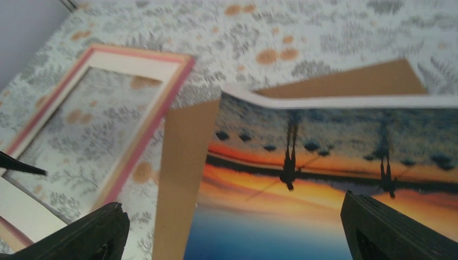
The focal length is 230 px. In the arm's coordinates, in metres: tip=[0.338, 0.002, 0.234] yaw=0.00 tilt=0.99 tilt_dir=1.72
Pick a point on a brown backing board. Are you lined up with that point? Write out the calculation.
Brown backing board: pixel (385, 78)
Where the gripper would land, going straight down: (278, 249)
Offset right in the image ~ 0.181 m
Offset up in the image ~ 0.224 m
Image right, in the arm's axes = (cos(yaw), sin(yaw)) = (cos(0.00), sin(0.00)) = (1.000, 0.000)
Image up, in the arm's axes = (-sin(yaw), cos(yaw)) = (0.000, 1.000)
Move = offset right * image right + offset up * image up = 0.181 * (1.000, 0.000) + 0.224 * (0.000, 1.000) = (0.181, 0.224) m
Target = tip + move = (0.338, 0.002) + (0.181, 0.224) = (0.519, 0.226) m
Length of the move = sqrt(0.181**2 + 0.224**2) = 0.288 m
Lined up (within 0.02 m)? 0.288 >= 0.02, so no
